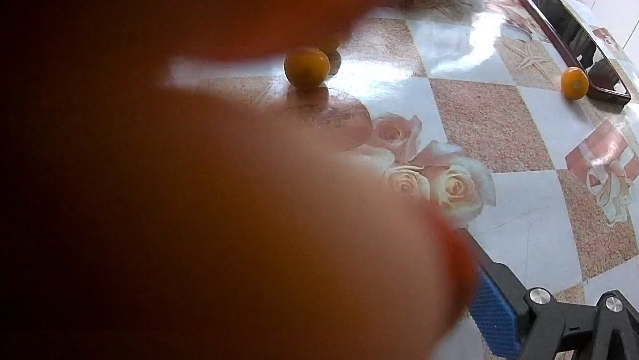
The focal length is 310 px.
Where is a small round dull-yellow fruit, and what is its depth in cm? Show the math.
Position in the image: (306, 65)
Edge pixels: (285, 74), (329, 61)
Size in pixels = sqrt((329 - 285)^2 + (74 - 61)^2) = 46 px
Real size: about 2.3 cm
Distance from the camera = focal length * real size / size in pixels = 310 * 2.3 / 46 = 15.5 cm
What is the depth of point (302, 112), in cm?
15.1
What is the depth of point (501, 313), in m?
0.061
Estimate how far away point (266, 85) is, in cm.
16.2
